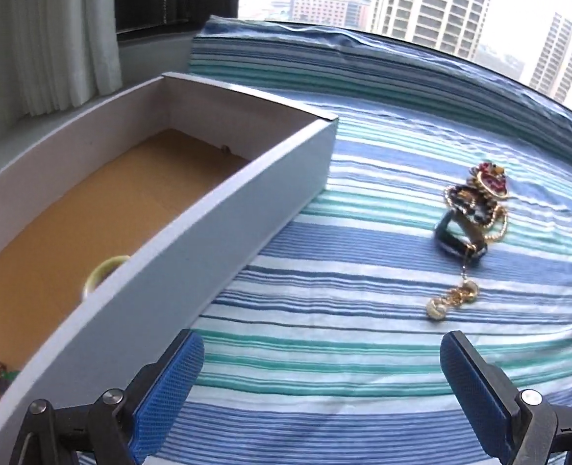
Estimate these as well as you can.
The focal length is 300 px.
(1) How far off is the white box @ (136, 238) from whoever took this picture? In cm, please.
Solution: 31 centimetres
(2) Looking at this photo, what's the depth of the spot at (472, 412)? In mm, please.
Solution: 70 millimetres
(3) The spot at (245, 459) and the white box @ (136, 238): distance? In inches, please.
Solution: 10 inches
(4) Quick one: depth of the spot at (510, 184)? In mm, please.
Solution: 433 millimetres
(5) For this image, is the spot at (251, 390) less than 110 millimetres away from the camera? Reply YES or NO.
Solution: NO
